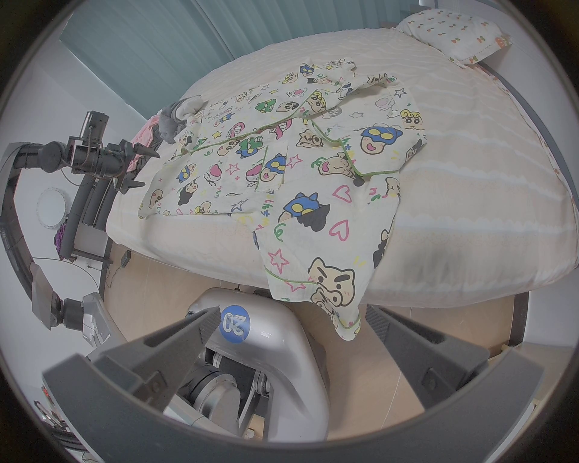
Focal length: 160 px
1. Distance of point (401, 247) from the lens?
0.143 meters from the camera.
2. Taking point (401, 343) as the reference, how far behind it is point (315, 115) in depth?
By about 0.182 meters.
3. Distance of point (351, 267) from the lens?
Maybe 0.137 meters.
4. What's the camera's distance to point (230, 97)?
0.377 meters, roughly.
5. Now determine: point (201, 247) or point (261, 366), which is farther from the camera?
Point (261, 366) lies farther out.
6. Point (401, 343) to point (201, 247), how far?
They're about 0.272 meters apart.
